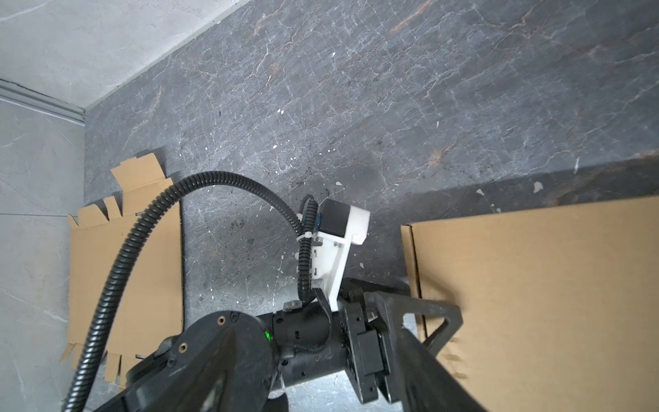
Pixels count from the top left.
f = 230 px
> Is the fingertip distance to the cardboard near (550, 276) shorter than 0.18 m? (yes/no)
No
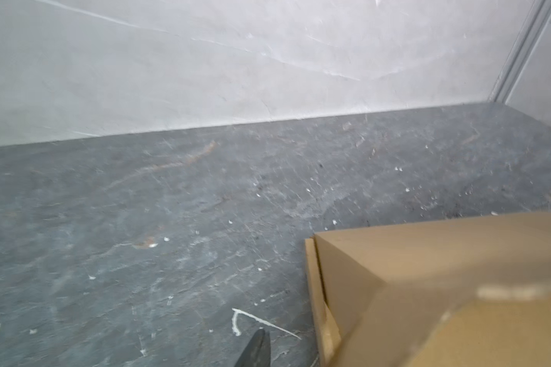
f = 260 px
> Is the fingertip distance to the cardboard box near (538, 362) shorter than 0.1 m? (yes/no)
No
